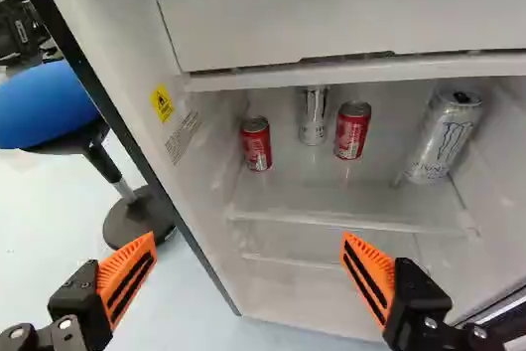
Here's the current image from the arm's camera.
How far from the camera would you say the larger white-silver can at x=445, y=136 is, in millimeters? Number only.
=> 338
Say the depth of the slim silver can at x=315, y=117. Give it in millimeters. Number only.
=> 477
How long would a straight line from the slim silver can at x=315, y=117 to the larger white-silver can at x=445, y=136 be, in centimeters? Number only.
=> 21.4
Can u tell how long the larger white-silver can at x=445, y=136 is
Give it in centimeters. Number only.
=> 14.7
